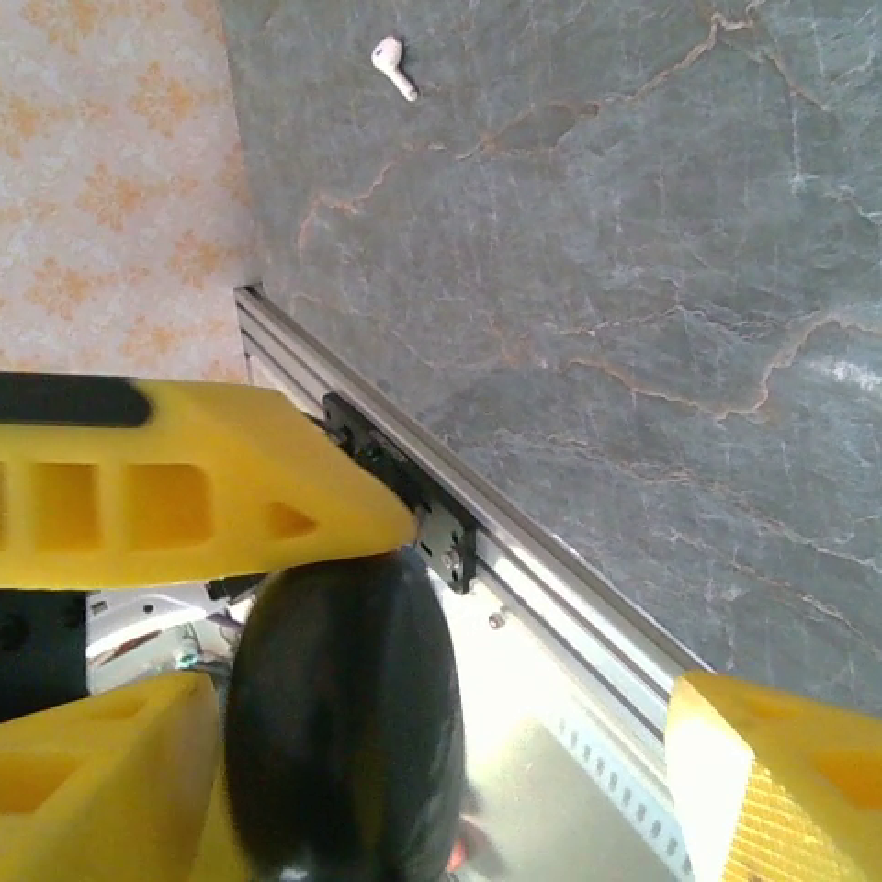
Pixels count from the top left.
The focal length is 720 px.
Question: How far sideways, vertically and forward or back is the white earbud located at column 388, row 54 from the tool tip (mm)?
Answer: Approximately 25 millimetres to the left, 87 millimetres up and 328 millimetres forward.

